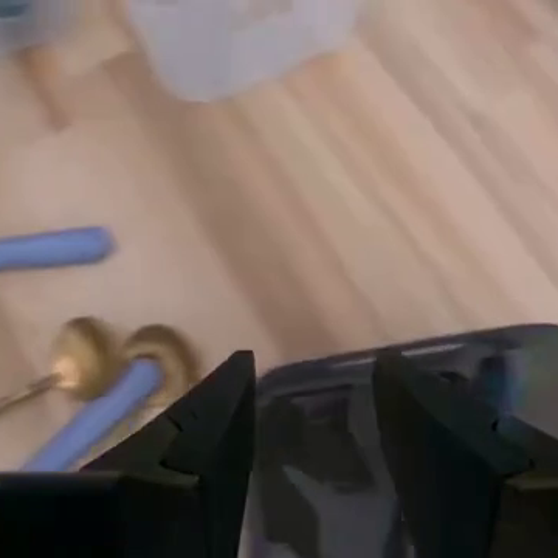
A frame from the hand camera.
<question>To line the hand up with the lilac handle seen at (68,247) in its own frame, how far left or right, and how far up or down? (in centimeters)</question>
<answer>left: 11.9 cm, down: 2.0 cm</answer>
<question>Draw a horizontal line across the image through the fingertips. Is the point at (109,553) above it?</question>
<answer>no</answer>
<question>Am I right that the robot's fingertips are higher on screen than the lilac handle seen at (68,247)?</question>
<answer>no</answer>
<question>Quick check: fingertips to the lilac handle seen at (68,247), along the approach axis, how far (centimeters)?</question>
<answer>15.8 cm</answer>
